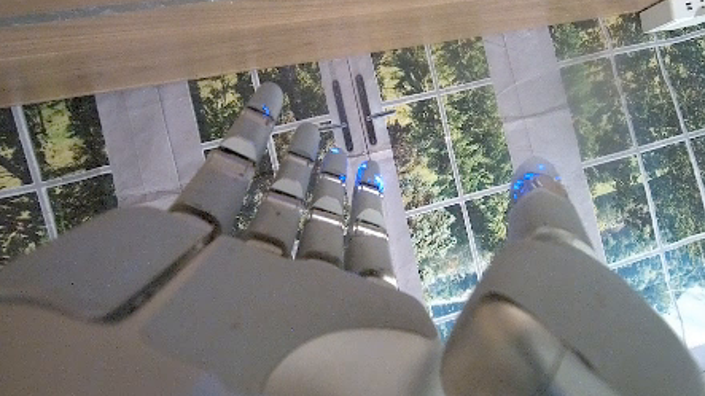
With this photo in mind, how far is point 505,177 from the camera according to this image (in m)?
0.653

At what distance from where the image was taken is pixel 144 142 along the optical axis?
61.5 centimetres

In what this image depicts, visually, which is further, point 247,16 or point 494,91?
point 494,91

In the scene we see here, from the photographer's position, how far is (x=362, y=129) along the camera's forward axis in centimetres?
63.6

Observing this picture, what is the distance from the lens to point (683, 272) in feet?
2.193

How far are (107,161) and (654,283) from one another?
3.341 feet

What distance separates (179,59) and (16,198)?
13.71 inches

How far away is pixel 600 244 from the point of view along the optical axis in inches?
26.11

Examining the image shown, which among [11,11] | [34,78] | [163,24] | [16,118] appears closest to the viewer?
[11,11]

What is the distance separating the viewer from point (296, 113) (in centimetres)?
62.9

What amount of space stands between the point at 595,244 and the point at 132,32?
0.812 meters

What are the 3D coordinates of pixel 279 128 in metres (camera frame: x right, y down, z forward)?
(-0.125, -0.115, 0.626)

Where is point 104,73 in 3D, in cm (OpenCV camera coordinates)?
(-34.9, -16.4, 52.1)

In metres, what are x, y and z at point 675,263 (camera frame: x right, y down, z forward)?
(0.643, 0.119, 0.668)

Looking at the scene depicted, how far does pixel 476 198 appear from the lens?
651 mm

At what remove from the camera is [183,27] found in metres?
0.433

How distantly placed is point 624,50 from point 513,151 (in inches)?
12.28

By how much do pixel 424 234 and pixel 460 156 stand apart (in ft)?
0.494

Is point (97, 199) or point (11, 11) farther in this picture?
point (97, 199)

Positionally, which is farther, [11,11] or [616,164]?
[616,164]

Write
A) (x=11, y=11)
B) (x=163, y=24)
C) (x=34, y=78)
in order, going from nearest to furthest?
(x=11, y=11)
(x=163, y=24)
(x=34, y=78)

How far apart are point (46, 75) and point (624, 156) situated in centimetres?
96.2

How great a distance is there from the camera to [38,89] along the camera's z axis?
528 millimetres
